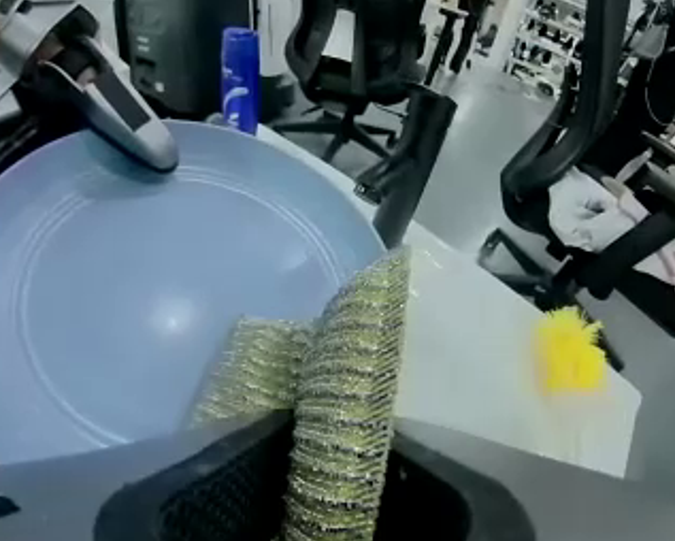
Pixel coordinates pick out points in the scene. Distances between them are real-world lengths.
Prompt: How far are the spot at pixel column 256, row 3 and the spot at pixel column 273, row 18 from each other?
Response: Approximately 0.127m.

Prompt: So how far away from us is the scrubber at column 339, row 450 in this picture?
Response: Approximately 0.073m.

